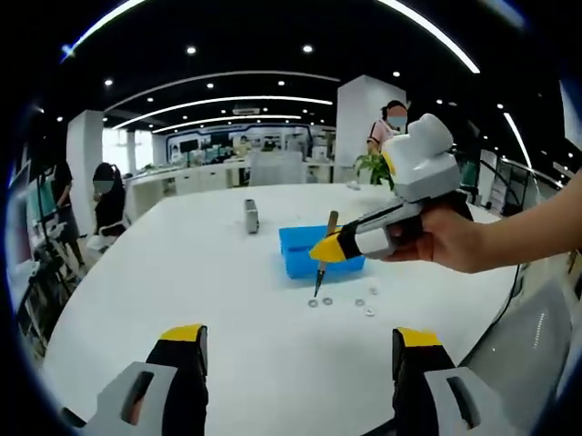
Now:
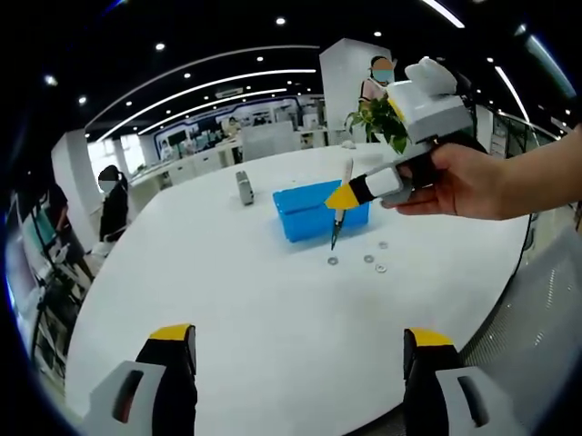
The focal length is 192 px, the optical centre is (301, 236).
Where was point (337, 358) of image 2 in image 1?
[323, 386]
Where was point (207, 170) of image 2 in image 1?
[213, 186]
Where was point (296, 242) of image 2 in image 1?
[296, 278]
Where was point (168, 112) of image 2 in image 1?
[185, 117]
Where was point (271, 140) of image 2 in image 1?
[278, 167]
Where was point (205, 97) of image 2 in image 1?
[223, 111]
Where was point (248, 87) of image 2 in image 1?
[265, 109]
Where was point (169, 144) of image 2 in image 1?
[180, 150]
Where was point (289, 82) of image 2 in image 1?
[305, 110]
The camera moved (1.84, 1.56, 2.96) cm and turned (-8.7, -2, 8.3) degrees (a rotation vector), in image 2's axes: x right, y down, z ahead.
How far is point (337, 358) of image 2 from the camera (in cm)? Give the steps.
Match in image 1: (323, 386)
Lens distortion: too large to triangulate
Depth by eye ≈ 16.5 cm
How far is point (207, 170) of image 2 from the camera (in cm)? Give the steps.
Match in image 1: (213, 186)
Lens distortion: too large to triangulate
Depth by eye ≈ 227.7 cm
